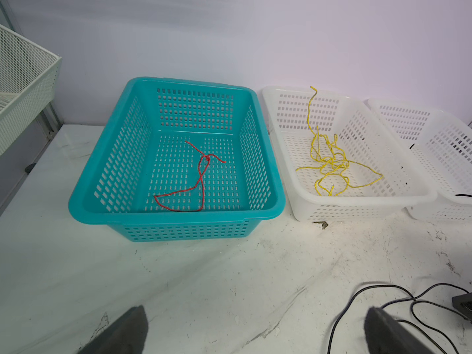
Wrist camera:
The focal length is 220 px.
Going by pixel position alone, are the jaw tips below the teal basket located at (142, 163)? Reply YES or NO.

YES

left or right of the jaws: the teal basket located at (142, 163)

Left

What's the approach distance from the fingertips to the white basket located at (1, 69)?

0.27 m

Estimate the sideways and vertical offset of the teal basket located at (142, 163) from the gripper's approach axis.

0.22 m left, 0.06 m down

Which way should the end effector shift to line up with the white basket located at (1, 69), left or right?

Left

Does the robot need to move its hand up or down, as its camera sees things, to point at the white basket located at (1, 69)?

Up

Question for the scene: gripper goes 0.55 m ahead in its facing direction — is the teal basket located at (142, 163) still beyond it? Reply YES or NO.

NO

